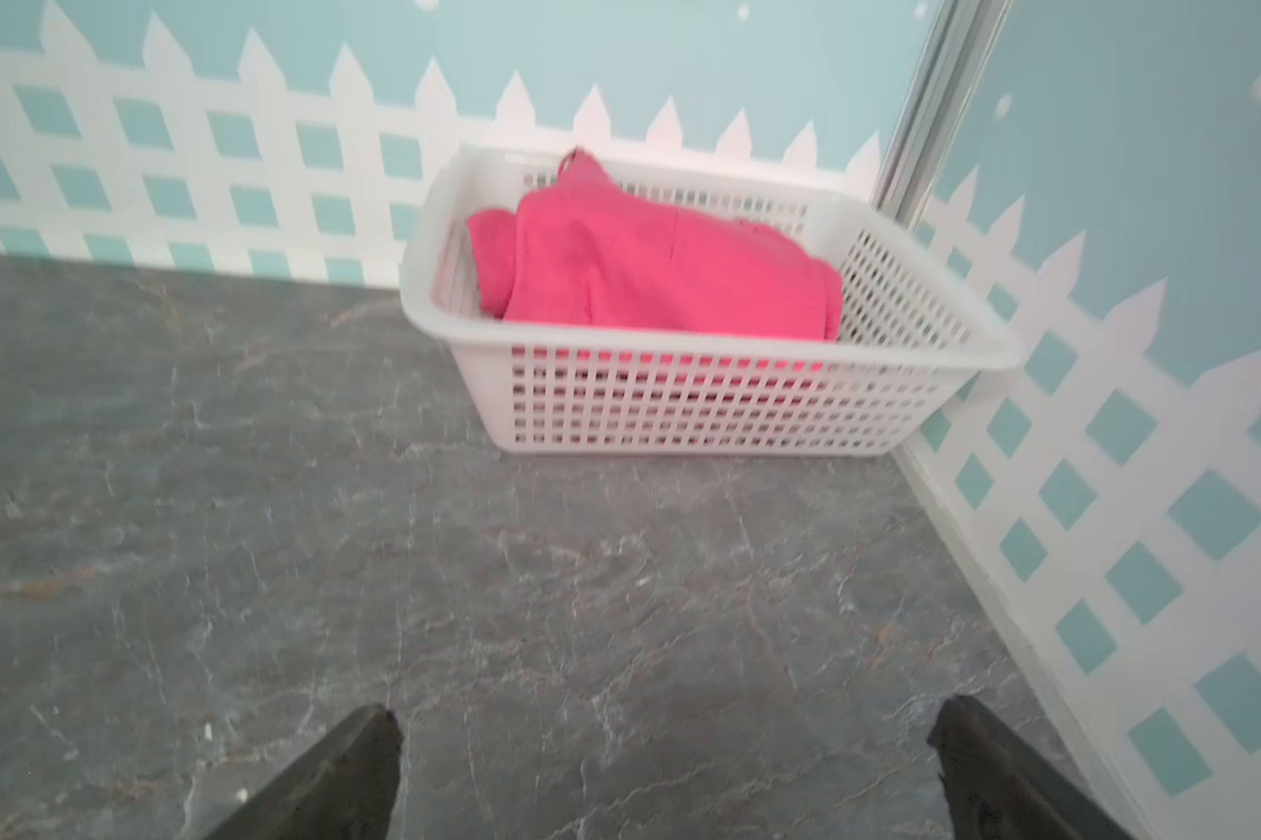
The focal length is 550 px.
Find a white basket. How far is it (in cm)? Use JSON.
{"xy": [571, 389], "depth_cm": 30.3}
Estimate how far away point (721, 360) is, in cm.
29.7
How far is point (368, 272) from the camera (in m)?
0.495
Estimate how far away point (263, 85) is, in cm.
40.6
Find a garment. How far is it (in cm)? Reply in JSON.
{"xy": [599, 257], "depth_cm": 36.7}
